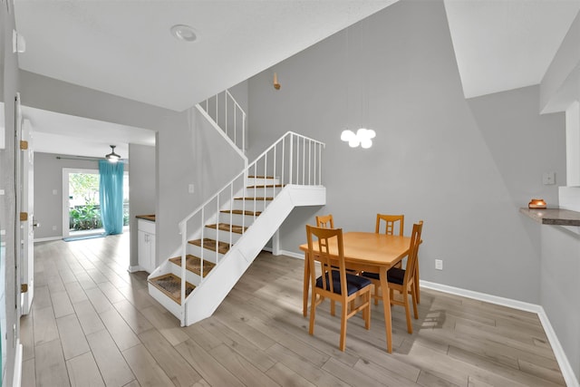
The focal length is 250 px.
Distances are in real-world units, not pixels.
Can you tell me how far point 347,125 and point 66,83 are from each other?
3398 millimetres

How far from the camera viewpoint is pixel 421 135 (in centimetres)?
315

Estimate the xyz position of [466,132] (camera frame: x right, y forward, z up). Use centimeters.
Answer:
(201, 284, 69)

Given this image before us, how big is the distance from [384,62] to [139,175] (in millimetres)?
4178

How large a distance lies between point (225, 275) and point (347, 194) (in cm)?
221

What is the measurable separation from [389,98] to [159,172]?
3187 mm

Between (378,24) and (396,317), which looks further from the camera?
(378,24)

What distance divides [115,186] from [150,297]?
5.93 metres

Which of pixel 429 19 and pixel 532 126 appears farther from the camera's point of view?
pixel 429 19

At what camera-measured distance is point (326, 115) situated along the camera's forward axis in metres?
4.13

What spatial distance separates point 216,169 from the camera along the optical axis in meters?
3.82

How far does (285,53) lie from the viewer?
1967 mm

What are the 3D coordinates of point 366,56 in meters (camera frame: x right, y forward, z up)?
(1.12, 3.66, 2.01)

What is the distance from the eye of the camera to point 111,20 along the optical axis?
154cm

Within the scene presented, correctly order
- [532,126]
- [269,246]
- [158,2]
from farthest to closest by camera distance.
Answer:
[269,246], [532,126], [158,2]

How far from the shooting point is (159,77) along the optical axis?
230cm

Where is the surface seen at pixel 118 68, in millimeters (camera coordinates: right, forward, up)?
(-1474, 2139, 1073)

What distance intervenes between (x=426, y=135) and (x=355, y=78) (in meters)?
1.41

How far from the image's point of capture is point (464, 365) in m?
1.75

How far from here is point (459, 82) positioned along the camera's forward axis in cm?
287

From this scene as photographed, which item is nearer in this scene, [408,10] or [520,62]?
[520,62]

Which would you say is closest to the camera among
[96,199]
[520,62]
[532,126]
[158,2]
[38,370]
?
[158,2]

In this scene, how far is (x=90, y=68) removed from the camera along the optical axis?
7.03ft
